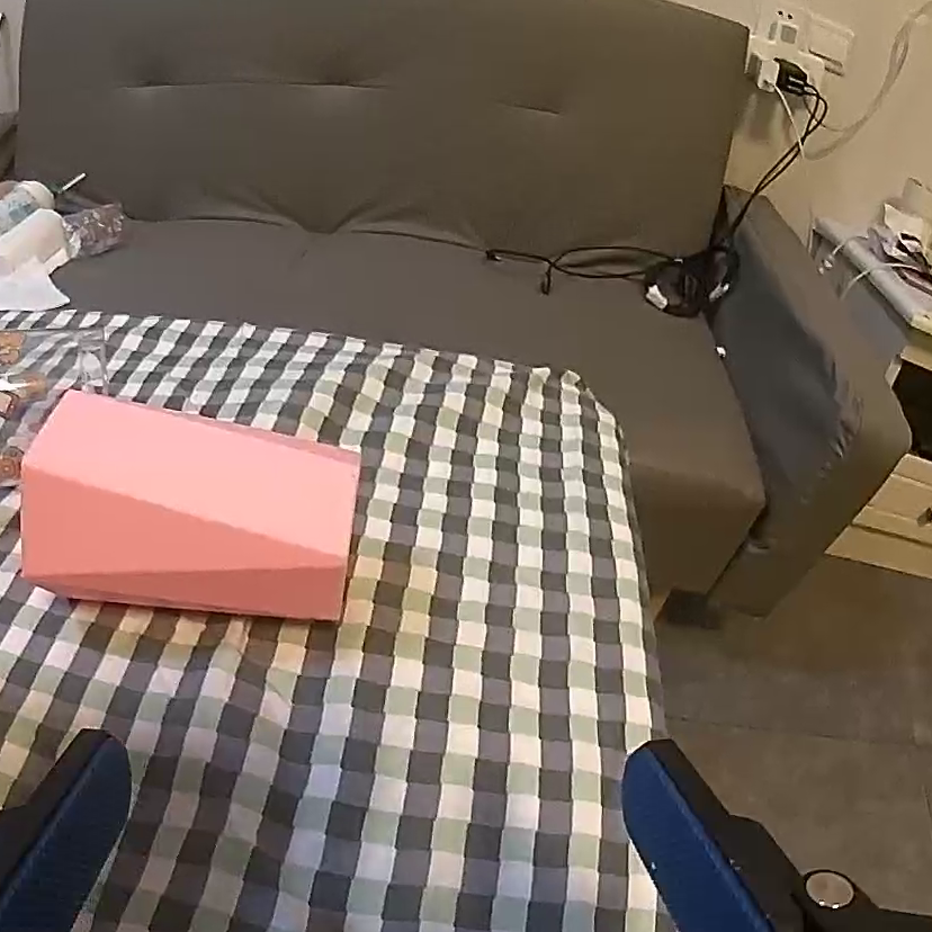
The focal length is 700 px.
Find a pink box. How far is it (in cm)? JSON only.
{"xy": [144, 503], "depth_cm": 18.1}
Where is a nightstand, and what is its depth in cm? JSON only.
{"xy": [914, 519], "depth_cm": 90.5}
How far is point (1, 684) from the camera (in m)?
0.195
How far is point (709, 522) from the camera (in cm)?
67.8
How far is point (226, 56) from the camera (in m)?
0.829
